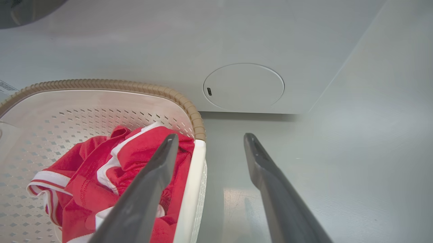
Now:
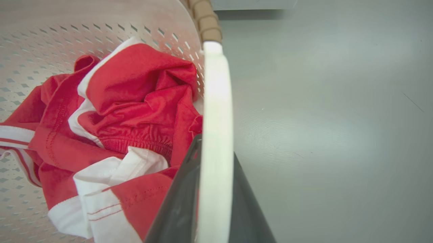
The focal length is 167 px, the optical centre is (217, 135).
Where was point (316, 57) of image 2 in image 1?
[282, 135]
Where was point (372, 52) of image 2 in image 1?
[322, 133]
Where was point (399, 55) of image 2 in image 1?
[343, 135]
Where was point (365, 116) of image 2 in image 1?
[322, 181]
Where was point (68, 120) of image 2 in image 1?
[97, 171]
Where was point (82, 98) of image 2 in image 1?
[111, 156]
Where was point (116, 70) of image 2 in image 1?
[141, 141]
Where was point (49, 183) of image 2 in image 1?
[69, 221]
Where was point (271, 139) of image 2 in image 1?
[250, 196]
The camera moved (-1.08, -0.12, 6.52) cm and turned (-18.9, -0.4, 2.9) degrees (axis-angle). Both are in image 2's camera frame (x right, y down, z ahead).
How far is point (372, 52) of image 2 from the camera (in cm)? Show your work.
Same point in image 1: (322, 133)
Lens distortion: too large to triangulate
Depth by eye: about 18.8 cm
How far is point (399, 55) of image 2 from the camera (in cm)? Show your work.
Same point in image 1: (343, 135)
Lens distortion: too large to triangulate
Depth by eye: about 18.3 cm
